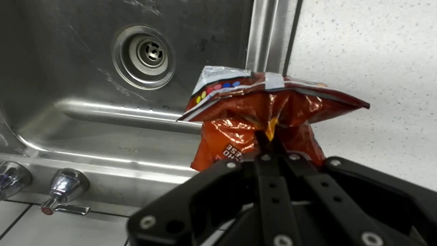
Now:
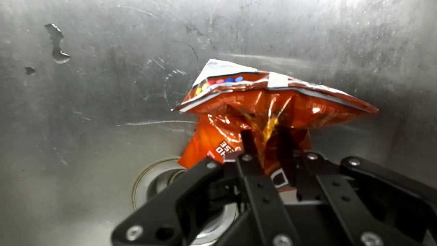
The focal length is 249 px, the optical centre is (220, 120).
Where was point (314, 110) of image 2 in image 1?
moved
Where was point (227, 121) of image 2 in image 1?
moved
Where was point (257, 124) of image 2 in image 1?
moved
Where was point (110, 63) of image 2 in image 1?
out of view
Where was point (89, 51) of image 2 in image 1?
out of view
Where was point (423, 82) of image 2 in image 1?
out of view
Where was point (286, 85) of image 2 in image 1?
moved
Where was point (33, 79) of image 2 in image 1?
out of view
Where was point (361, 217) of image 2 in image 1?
on the gripper
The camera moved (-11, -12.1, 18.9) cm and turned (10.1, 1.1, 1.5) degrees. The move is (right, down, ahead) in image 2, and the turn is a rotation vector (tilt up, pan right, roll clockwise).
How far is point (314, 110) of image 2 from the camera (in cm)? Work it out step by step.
Match in image 1: it moved, so can't triangulate
Estimated depth: about 14.6 cm
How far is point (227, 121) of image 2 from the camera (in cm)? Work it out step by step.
Match in image 1: it moved, so can't triangulate
Estimated depth: about 17.9 cm
